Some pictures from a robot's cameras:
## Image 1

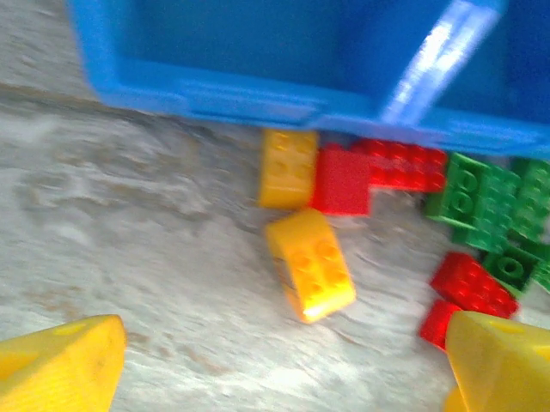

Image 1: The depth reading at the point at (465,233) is 0.251 m.
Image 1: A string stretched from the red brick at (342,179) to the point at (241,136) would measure 0.071 m.
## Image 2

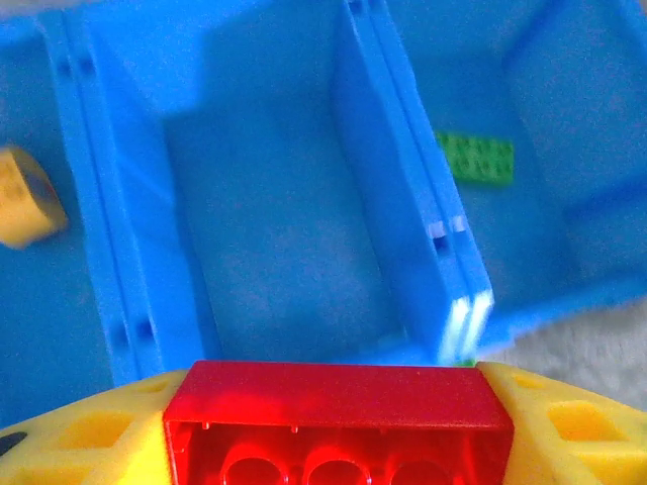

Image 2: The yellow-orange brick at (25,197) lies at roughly 0.252 m from the camera.
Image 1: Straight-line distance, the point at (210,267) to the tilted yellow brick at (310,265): 0.065 m.
